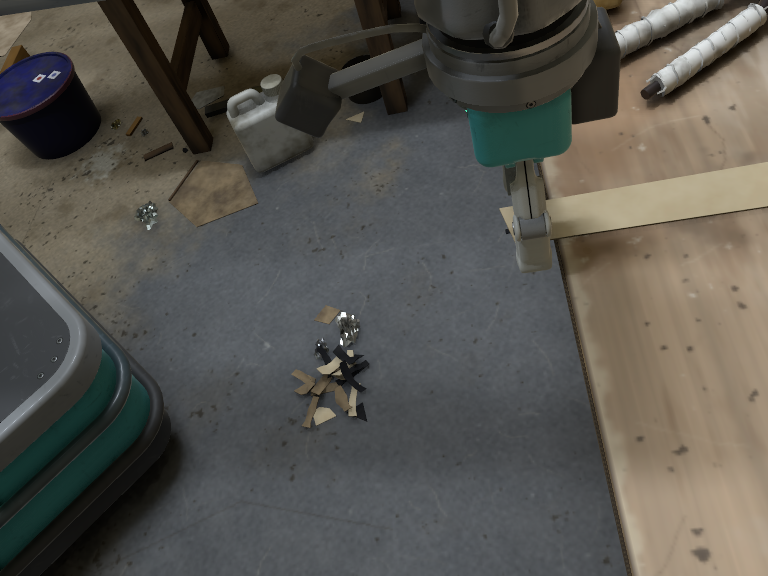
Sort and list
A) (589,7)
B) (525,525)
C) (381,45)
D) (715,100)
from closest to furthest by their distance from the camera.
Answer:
(589,7) < (715,100) < (525,525) < (381,45)

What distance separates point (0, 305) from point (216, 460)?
333 mm

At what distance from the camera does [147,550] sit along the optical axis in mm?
874

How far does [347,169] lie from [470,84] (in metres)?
0.94

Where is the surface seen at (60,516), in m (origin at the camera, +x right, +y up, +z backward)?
(-0.386, -0.272, -0.811)

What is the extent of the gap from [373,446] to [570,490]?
0.818ft

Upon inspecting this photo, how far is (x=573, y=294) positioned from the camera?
34.0cm

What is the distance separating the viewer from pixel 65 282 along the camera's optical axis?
1192 millimetres

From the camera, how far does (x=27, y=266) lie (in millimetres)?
830

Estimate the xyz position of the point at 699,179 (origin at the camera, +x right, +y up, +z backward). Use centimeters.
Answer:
(16.7, 5.8, -36.1)

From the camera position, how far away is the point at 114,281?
116.5 centimetres

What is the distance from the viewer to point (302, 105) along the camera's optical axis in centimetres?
29.5

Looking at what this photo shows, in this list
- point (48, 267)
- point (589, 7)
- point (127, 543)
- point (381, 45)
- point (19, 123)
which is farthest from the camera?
point (19, 123)

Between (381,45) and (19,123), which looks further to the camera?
(19,123)

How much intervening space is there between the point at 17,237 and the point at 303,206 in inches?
22.66

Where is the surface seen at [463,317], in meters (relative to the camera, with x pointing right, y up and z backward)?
(0.112, -0.042, -0.962)

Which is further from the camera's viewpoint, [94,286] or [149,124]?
[149,124]

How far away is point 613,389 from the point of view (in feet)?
1.01

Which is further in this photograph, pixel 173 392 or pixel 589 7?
pixel 173 392

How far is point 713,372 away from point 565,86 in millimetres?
143

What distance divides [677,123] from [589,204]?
77 mm

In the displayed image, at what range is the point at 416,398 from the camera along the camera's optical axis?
907 millimetres

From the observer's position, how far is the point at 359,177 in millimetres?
1171
